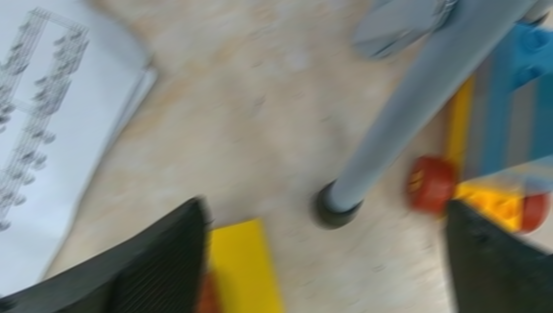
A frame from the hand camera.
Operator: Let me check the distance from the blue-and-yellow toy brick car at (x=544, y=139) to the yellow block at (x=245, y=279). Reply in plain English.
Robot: approx 13 cm
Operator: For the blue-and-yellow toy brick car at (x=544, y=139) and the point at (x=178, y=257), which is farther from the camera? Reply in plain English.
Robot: The blue-and-yellow toy brick car at (x=544, y=139), it's more distant.
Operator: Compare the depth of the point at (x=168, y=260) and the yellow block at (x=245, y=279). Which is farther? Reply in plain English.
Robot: The yellow block at (x=245, y=279), by depth.
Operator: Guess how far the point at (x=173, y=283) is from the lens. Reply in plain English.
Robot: Roughly 12 cm from the viewpoint.
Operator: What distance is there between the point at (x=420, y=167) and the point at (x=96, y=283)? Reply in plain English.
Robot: Around 18 cm.
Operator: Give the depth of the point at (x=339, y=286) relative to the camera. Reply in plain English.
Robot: The point at (x=339, y=286) sits about 24 cm away.
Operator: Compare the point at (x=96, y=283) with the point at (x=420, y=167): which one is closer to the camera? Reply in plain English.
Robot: The closer one is the point at (x=96, y=283).
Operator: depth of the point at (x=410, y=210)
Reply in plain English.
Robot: It's 25 cm away.
